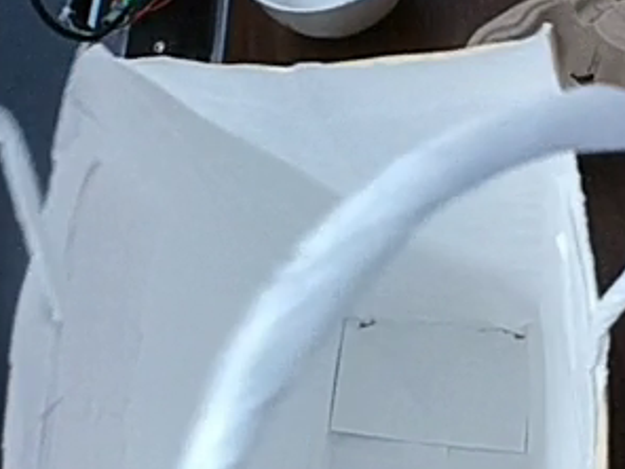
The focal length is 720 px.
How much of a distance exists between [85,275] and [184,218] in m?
0.036

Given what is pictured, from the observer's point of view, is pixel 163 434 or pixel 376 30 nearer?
pixel 163 434

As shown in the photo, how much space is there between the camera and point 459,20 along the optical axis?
47.4 cm

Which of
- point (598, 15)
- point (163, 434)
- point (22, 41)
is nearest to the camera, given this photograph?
point (163, 434)

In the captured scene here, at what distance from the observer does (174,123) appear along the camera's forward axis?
0.605ft

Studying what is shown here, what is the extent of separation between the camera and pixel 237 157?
0.649 feet

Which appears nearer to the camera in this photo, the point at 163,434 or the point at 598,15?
the point at 163,434

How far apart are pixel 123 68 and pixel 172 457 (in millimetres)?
106

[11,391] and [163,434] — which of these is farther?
[163,434]

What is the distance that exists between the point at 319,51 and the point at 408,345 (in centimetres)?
21.9

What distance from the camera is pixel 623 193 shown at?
397 mm

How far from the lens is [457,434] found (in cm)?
37.2

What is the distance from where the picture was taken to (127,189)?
0.594 ft

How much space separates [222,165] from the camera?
19.8cm

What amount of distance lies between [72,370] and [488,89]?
0.116m

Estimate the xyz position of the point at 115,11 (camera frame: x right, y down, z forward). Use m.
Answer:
(-0.168, -0.185, 0.568)

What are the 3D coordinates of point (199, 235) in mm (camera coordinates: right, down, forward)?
(-32, 0, 202)

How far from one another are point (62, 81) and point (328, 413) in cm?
34.7

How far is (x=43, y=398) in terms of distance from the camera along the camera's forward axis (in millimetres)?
157

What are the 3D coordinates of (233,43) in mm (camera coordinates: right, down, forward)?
(-61, -141, 519)

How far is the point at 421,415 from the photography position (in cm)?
38.1

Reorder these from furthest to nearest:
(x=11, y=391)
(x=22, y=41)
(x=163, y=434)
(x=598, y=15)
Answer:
(x=22, y=41) > (x=598, y=15) > (x=163, y=434) > (x=11, y=391)

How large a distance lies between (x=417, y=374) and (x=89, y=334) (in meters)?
0.253
